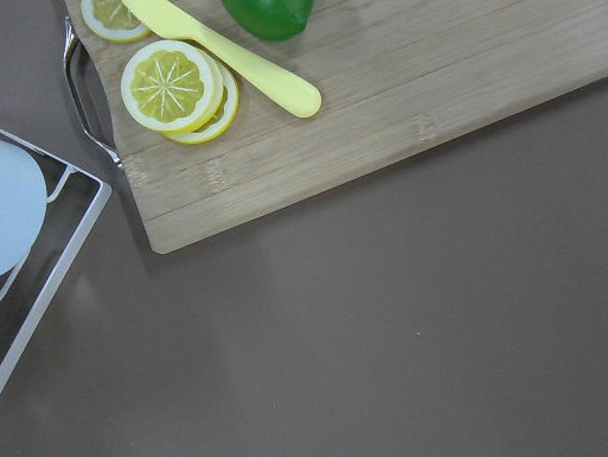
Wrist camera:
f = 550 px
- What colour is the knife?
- Pale yellow
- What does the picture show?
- A cutting board with lemon slices, a knife and a green object sits on a grey-brown surface, beside a white rack holding a pale round item.
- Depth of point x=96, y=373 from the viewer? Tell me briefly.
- I'd say 35.1cm.
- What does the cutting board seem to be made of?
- Wood or bamboo
